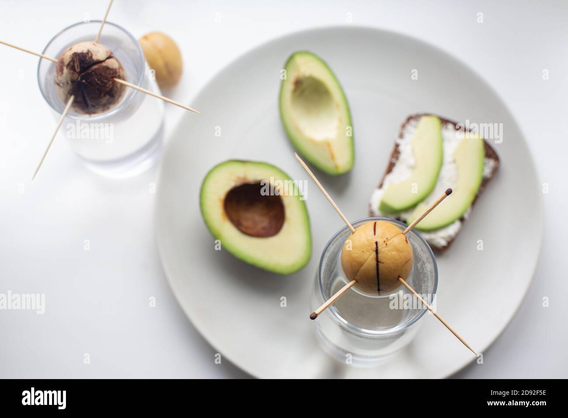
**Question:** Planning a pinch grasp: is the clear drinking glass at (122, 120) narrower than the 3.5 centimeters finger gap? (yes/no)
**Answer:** No

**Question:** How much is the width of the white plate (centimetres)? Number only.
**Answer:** 25.1

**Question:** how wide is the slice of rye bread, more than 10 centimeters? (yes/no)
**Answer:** No

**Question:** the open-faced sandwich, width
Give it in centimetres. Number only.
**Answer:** 7.1

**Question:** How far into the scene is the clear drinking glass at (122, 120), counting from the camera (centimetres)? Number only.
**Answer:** 51.2

